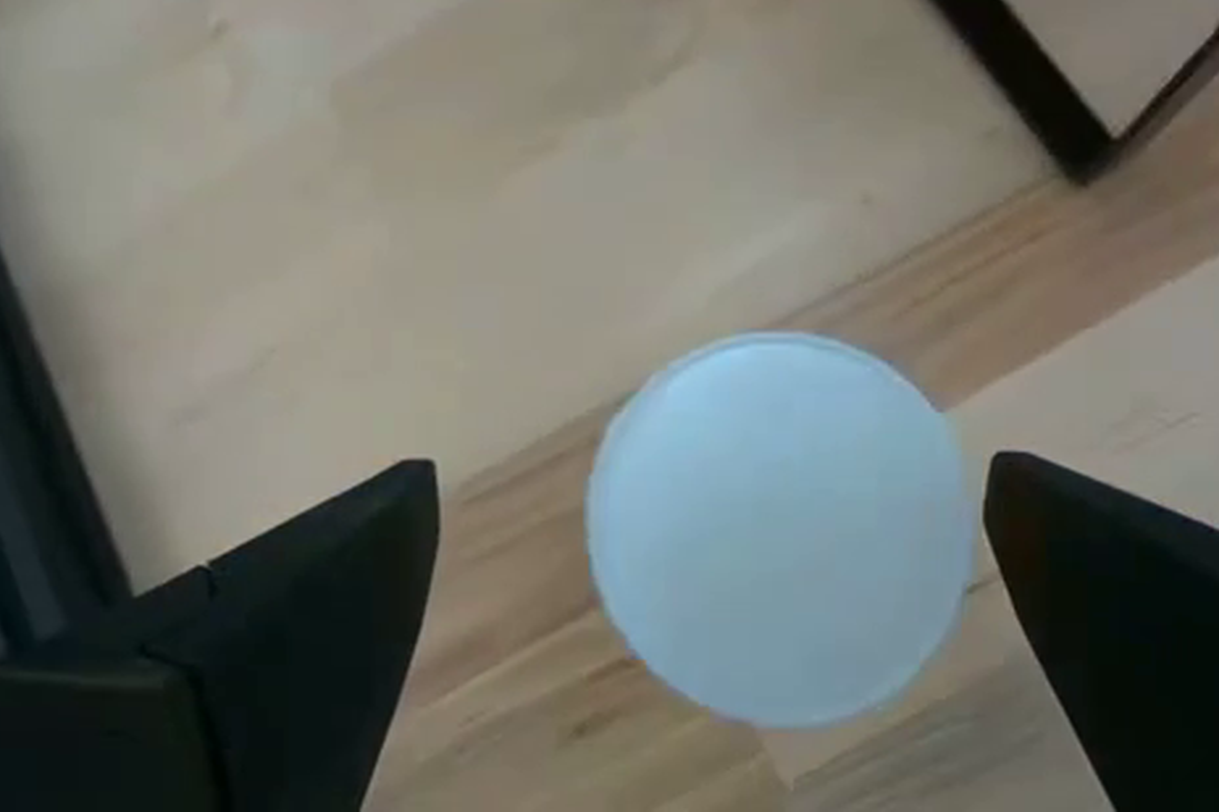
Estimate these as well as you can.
Prompt: Could a parallel gripper set to 2 cm close around the white-capped bottle?
a: Yes
b: No
Response: b

Prompt: How far is the white-capped bottle from me, looking through this camera?
a: 19 cm
b: 3 cm
c: 5 cm
d: 10 cm
Response: d

